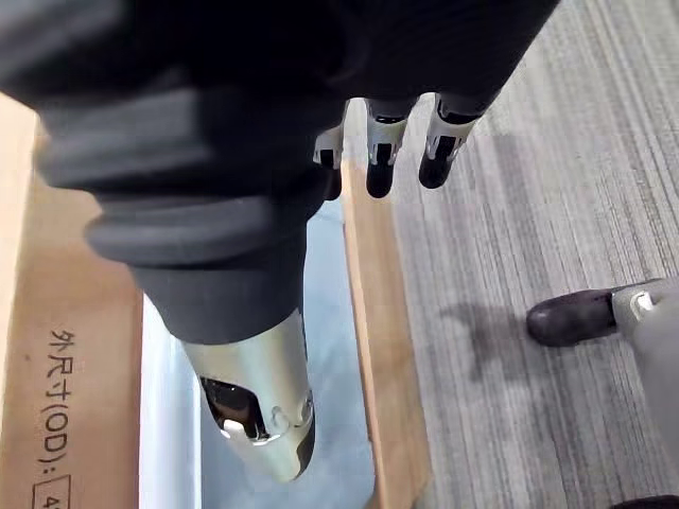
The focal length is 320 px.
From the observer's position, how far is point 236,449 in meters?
0.08

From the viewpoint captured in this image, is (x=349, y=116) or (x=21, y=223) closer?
(x=21, y=223)

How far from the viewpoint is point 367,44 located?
51 mm

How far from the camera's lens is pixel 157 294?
0.186ft

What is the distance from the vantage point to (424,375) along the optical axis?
569mm

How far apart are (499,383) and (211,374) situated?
0.56 m

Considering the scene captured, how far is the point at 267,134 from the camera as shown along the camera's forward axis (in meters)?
0.05

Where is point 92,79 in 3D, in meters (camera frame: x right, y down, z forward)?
(-0.028, -0.022, 0.037)

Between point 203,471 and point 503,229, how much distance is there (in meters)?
0.54

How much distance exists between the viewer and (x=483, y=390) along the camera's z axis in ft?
1.71

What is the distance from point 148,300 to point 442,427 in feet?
1.75

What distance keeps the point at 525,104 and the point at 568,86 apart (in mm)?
62

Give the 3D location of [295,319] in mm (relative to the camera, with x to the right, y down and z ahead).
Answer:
(-8, 11, 67)

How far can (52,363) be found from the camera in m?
0.14

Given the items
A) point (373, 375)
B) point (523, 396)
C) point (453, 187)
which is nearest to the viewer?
point (373, 375)

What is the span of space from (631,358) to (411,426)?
1.046 feet

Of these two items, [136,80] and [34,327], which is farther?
[34,327]

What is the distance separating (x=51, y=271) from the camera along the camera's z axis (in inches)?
6.01

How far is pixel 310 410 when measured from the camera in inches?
3.22

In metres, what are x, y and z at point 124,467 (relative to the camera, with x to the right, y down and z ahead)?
(-0.101, 0.098, 0.156)

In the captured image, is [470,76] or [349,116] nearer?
[470,76]

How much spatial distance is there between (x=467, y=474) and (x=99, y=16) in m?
0.65

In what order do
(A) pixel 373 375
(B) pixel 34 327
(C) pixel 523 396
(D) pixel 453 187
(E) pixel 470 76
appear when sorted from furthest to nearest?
(D) pixel 453 187, (C) pixel 523 396, (A) pixel 373 375, (B) pixel 34 327, (E) pixel 470 76
